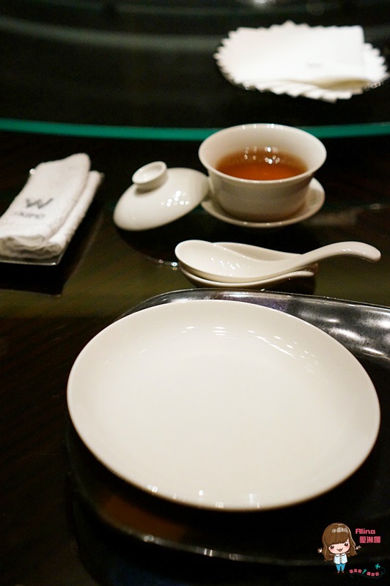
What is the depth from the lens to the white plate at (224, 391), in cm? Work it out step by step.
Edge pixels: (67, 405), (379, 405)
True size parallel to the image plane ≈ 17.5 cm
Apparent size = 379 - 67 = 312 px
Focal length ≈ 850 px
Depth = focal length * true size / apparent size = 850 * 17.5 / 312 = 47.7 cm
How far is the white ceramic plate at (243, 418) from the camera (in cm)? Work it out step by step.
Edge pixels: (68, 404), (380, 404)
True size parallel to the image plane ≈ 17.5 cm
Apparent size = 380 - 68 = 312 px
Depth = focal length * true size / apparent size = 850 * 17.5 / 312 = 47.7 cm
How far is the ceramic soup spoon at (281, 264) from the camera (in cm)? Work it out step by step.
Edge pixels: (175, 256), (380, 259)
True size parallel to the image plane ≈ 14.2 cm
Apparent size = sqrt((380 - 175)^2 + (259 - 256)^2) = 205 px
Depth = focal length * true size / apparent size = 850 * 14.2 / 205 = 58.9 cm
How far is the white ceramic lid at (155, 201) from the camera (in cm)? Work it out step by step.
Edge pixels: (113, 216), (208, 178)
True size parallel to the image plane ≈ 8.0 cm
Apparent size = sqrt((208 - 113)^2 + (216 - 178)^2) = 102 px
Depth = focal length * true size / apparent size = 850 * 8.0 / 102 = 66.7 cm
